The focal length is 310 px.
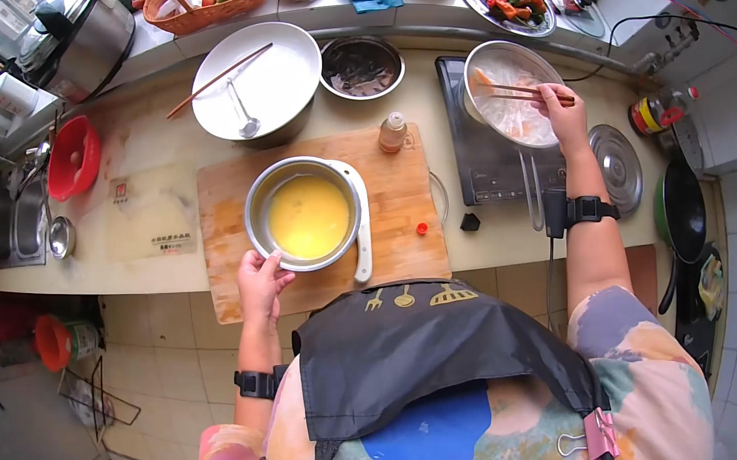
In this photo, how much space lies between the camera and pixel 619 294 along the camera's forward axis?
259mm

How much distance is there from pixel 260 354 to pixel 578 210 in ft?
1.588

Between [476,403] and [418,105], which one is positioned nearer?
[476,403]

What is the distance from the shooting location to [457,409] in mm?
177

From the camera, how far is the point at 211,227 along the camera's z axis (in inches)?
23.58

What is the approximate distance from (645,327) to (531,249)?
462 mm

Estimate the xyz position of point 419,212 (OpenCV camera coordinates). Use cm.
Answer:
(10.1, -3.5, 62.0)

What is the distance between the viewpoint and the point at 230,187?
61.1cm

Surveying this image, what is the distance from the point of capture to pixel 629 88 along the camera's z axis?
74.5cm

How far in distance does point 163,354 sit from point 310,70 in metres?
1.565

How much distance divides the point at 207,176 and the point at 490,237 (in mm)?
628

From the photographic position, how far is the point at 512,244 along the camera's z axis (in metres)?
0.634

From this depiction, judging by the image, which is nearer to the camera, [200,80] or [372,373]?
[372,373]

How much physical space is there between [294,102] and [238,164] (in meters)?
0.214

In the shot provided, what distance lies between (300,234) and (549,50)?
0.734m

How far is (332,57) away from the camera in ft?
2.063

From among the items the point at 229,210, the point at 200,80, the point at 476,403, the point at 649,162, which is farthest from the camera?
the point at 649,162

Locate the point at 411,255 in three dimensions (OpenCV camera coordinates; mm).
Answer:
(83, 50, 605)

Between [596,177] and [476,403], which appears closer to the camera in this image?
[476,403]

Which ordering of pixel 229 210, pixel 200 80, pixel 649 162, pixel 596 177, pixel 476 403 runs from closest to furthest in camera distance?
pixel 476 403 < pixel 596 177 < pixel 200 80 < pixel 229 210 < pixel 649 162

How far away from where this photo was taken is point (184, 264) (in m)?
0.600

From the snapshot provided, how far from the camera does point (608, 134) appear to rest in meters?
0.644

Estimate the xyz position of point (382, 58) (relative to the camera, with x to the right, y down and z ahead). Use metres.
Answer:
(0.031, -0.395, 0.641)
